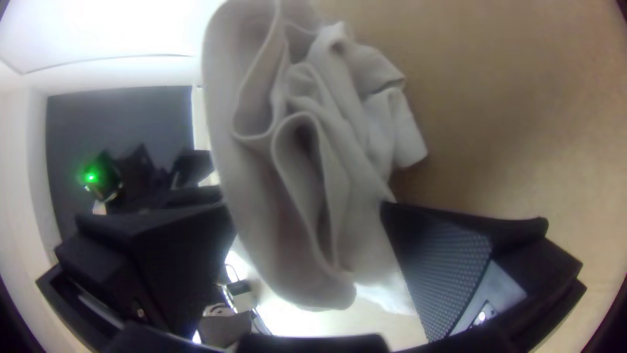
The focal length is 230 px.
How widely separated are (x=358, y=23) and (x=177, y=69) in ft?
4.445

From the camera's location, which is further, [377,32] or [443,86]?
[377,32]

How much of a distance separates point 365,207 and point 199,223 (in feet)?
0.242

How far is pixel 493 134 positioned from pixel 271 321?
53.3 centimetres

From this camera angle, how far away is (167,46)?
81.0cm

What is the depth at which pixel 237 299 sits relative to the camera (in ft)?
1.387

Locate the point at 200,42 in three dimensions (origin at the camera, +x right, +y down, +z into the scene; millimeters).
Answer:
(-527, -495, 855)

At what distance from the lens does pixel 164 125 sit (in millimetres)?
1360

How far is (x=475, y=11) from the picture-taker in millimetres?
81

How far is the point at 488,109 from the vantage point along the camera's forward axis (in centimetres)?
8.8

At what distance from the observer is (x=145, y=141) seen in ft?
4.136

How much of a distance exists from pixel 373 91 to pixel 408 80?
0.025 meters

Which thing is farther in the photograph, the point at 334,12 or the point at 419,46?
the point at 334,12

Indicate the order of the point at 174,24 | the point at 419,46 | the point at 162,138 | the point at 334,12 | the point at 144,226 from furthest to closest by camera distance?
the point at 162,138 > the point at 174,24 > the point at 334,12 > the point at 419,46 > the point at 144,226

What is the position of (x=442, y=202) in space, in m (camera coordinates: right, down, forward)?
(0.075, 0.031, 0.113)

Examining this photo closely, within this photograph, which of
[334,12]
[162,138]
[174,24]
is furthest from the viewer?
[162,138]

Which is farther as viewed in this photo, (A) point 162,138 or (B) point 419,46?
(A) point 162,138

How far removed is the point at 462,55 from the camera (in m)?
0.095

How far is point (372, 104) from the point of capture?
12.0cm

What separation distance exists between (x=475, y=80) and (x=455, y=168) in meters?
0.050

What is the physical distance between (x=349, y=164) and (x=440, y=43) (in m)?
0.089

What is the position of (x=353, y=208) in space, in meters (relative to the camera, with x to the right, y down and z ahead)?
(0.019, 0.028, 0.103)

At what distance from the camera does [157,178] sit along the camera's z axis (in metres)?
0.227
